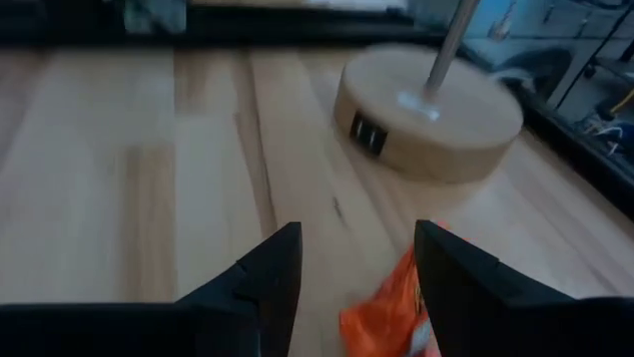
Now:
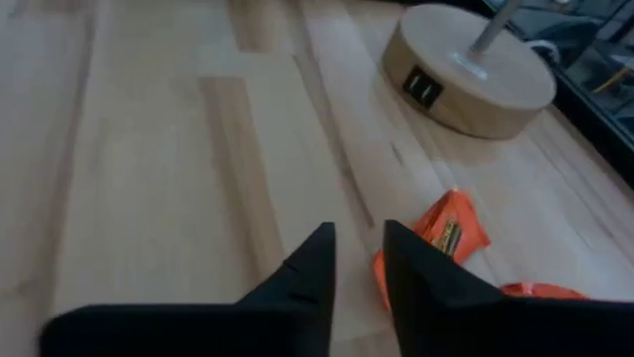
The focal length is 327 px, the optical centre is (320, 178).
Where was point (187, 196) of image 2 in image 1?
[75, 283]
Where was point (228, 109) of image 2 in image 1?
[148, 178]
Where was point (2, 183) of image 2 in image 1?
out of view
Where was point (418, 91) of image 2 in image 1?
[365, 138]
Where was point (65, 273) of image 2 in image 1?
out of view
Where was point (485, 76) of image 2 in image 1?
[436, 116]
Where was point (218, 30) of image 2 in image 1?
[158, 97]
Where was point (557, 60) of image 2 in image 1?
[532, 89]
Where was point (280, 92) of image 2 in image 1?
[211, 154]
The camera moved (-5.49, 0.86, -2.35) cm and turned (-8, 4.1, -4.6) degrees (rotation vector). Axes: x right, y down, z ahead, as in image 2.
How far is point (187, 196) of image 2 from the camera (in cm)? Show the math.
Same point in image 1: (75, 283)
Lens distortion: small
Corrected for the turn = (75, 283) rotated by (8, -4.1, 4.6) degrees = (39, 218)
Disparity in x = 39 - 187 = -148 px
Pixels from centre = 39 - 320 = -281 px
Depth = (focal length * move right - pixels from centre * move ahead) / disparity = (327 * (-5.49) - (-281) * (-2.35)) / (-148) = (-1795.23 - 660.35) / (-148) = -2455.58 / (-148) = 16.6 cm
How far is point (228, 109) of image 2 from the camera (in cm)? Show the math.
Same point in image 1: (148, 178)
Lens distortion: small
Corrected for the turn = (148, 178) rotated by (8, -4.1, 4.6) degrees = (117, 115)
Disparity in x = 117 - 228 = -111 px
Pixels from centre = 117 - 320 = -203 px
Depth = (focal length * move right - pixels from centre * move ahead) / disparity = (327 * (-5.49) - (-203) * (-2.35)) / (-111) = (-1795.23 - 477.05) / (-111) = -2272.28 / (-111) = 20.5 cm
